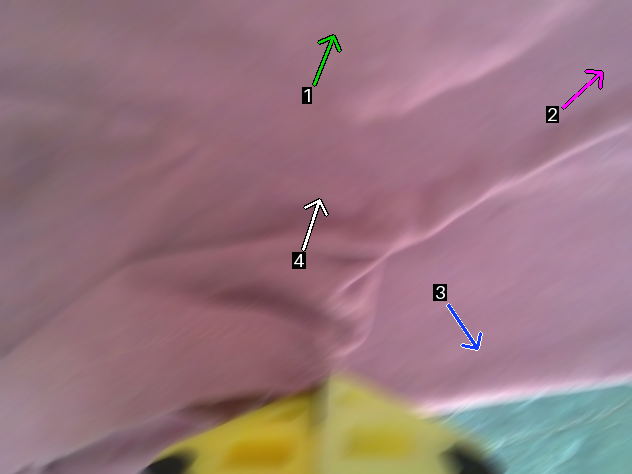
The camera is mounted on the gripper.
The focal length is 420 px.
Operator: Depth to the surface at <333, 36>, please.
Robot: 10.5 centimetres.
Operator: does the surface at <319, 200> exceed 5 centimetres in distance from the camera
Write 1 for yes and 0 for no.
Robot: 1
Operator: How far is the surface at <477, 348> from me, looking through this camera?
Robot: 13.7 centimetres.
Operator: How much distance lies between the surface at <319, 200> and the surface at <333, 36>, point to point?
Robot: 4.2 centimetres.
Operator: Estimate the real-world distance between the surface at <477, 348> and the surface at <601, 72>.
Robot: 8.7 centimetres.
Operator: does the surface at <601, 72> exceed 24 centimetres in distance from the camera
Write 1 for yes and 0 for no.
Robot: 0
